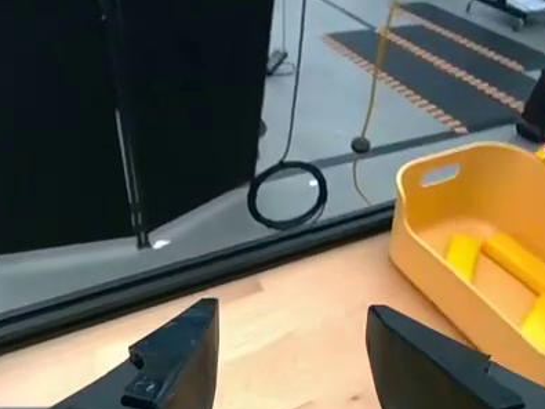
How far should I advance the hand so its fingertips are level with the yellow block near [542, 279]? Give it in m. roughly 0.235 meters
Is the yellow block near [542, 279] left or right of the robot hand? right
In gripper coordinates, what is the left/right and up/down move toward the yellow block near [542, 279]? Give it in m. 0.218 meters to the right and 0.090 meters down
